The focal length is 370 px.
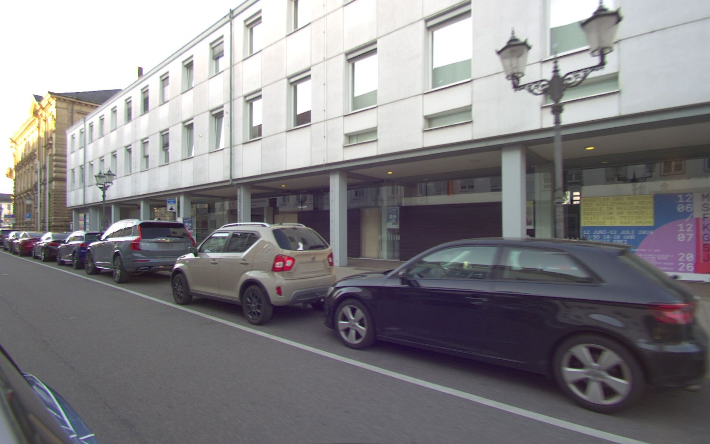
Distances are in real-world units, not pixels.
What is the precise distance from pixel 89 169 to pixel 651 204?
132 ft

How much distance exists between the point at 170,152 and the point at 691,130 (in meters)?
23.3

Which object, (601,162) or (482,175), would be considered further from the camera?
(482,175)

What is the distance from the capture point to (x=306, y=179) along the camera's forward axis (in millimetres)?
15934

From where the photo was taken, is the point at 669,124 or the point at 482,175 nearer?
the point at 669,124

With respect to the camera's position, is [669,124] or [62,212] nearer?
[669,124]

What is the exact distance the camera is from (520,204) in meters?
9.34

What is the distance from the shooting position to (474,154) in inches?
421

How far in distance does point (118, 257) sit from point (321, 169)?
7027 millimetres

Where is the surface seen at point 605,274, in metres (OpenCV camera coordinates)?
(2.17, 0.44, 3.13)

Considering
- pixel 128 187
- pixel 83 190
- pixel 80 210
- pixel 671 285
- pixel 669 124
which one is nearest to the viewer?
pixel 671 285

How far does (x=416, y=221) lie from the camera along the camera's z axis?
1446cm

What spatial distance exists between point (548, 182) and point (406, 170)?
4577 mm

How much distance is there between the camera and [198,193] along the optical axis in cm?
2167

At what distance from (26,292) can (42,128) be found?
57.3m

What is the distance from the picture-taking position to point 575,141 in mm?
9171

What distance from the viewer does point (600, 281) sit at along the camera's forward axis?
3.12 m

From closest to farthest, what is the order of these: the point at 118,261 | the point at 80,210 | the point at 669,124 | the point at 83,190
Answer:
1. the point at 669,124
2. the point at 118,261
3. the point at 83,190
4. the point at 80,210

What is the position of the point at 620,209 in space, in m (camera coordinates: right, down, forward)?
(7.41, -0.31, 10.08)

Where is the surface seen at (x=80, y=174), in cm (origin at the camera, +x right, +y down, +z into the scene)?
(-2635, -436, 3611)

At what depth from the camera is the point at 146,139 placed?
978 inches

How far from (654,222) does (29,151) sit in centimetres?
7778

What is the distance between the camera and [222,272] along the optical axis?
6.20 meters
